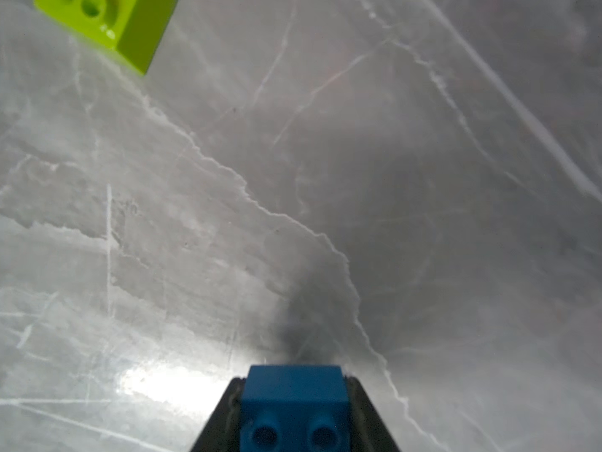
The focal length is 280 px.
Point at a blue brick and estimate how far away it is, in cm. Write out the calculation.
Position in the image: (294, 402)
Edges: (240, 428), (349, 428)
Size in the image = 349 - 240 = 109 px
Real size ≈ 2.9 cm
Depth = focal length × real size / size in the image = 280 × 2.9 / 109 = 7.4 cm
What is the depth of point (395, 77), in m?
0.11
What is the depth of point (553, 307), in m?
0.12
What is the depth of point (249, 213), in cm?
11.6
